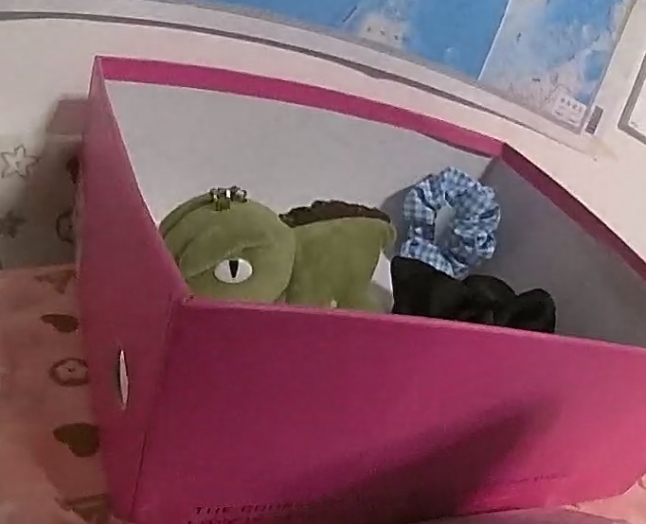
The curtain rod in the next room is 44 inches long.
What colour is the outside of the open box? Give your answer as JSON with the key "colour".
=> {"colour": "pink"}
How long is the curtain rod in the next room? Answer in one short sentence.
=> The curtain rod is 44 inches long.
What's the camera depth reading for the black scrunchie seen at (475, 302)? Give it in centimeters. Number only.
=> 32.6
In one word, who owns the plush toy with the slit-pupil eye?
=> Unknown
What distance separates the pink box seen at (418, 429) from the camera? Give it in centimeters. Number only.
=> 16.9
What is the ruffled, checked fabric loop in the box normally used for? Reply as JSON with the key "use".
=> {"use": "tying back hair"}
